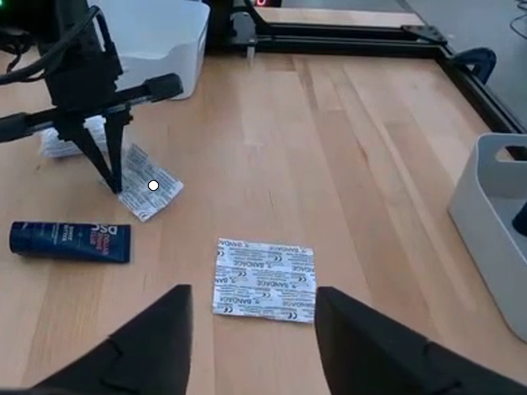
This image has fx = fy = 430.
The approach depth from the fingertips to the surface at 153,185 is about 35 centimeters.
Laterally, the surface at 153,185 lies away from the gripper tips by 8 centimeters left.
